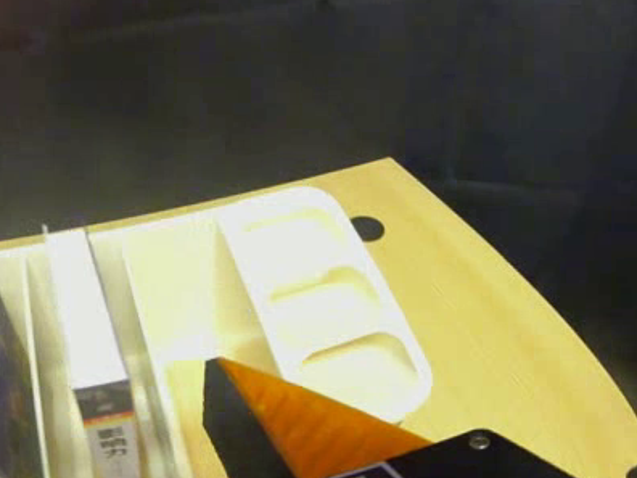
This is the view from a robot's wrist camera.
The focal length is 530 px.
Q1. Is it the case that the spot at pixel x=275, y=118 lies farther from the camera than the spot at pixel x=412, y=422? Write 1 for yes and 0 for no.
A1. 1

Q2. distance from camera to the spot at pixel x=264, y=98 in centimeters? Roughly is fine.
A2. Around 61 cm.

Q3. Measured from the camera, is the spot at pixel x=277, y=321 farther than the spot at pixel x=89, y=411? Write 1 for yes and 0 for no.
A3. 1

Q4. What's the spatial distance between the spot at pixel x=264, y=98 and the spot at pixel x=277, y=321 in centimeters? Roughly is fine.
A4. Around 34 cm.

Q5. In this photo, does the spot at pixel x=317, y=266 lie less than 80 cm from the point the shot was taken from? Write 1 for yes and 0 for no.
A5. 1

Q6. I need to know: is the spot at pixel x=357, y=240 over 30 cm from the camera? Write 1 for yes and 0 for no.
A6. 1

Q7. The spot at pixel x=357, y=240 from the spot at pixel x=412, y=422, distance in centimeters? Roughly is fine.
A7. Around 23 cm.

